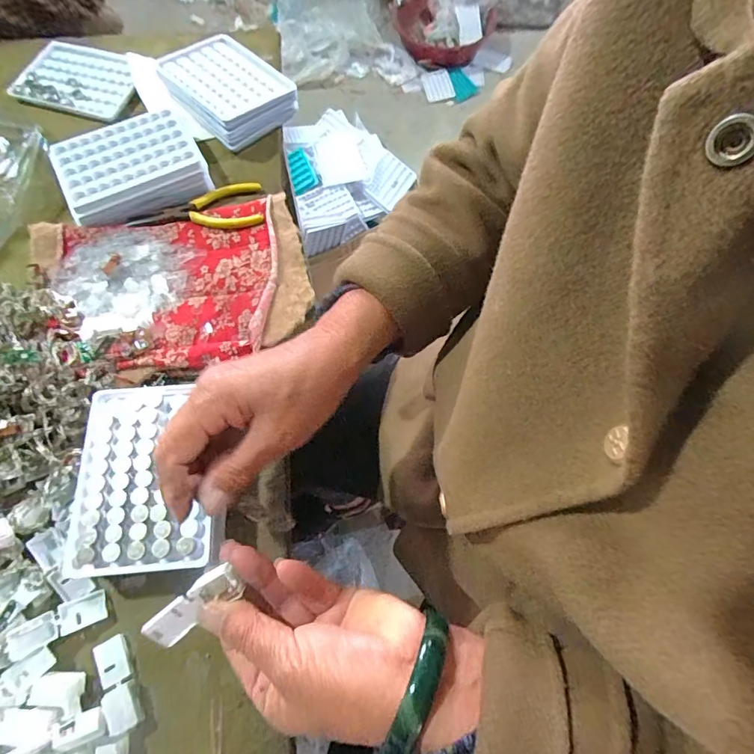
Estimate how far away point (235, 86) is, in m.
0.46
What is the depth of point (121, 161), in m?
0.41
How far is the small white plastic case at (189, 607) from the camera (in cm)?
24.3
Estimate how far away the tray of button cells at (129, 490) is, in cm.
31.4
